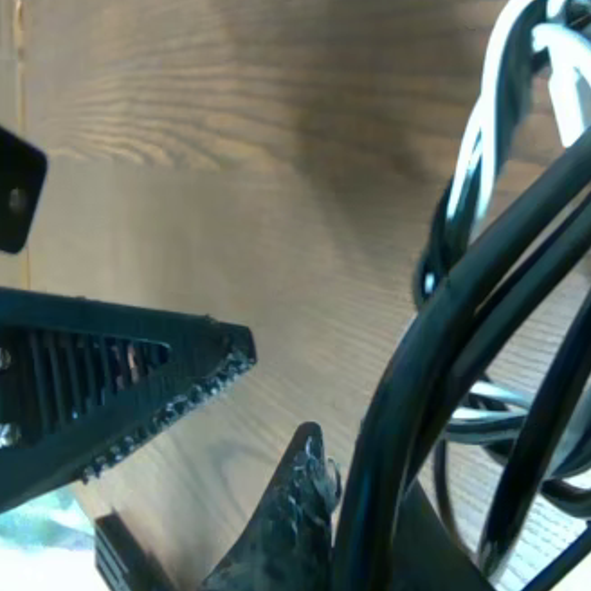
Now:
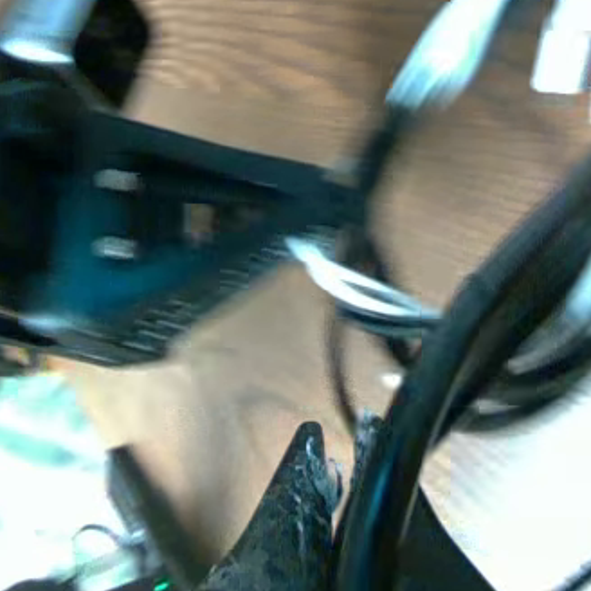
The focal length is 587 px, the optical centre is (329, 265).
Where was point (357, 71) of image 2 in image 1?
[289, 139]
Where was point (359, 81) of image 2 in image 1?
[291, 149]
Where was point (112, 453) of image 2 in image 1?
[100, 523]
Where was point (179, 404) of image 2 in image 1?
[161, 464]
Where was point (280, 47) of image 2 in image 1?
[220, 121]
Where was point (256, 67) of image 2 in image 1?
[201, 140]
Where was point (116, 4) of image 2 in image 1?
moved
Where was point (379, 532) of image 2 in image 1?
on the gripper
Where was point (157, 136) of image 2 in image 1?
moved
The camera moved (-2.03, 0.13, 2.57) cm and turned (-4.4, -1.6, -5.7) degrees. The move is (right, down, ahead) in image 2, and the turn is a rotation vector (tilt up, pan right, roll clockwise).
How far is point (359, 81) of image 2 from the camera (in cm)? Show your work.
Match in image 1: (291, 149)
Lens distortion: small
Without the rotation = (291, 149) rotated by (4.4, 1.6, 5.7) degrees = (321, 99)
Shift in x = 321 - 359 = -38 px
Pixels from centre = 321 - 329 = -8 px
Depth = (focal length · move right - pixels from centre · move ahead) / shift = (587 · (-2.03) - (-8) · 2.57) / (-38) = (-1191.61 - (-20.56)) / (-38) = -1171.05 / (-38) = 30.8 cm
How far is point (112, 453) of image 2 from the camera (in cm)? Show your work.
Match in image 1: (100, 523)
Lens distortion: small
Without the rotation = (100, 523) rotated by (4.4, 1.6, 5.7) degrees = (104, 447)
Shift in x = 104 - 112 = -8 px, too small to triangulate
Depth by eye ≈ 63.5 cm
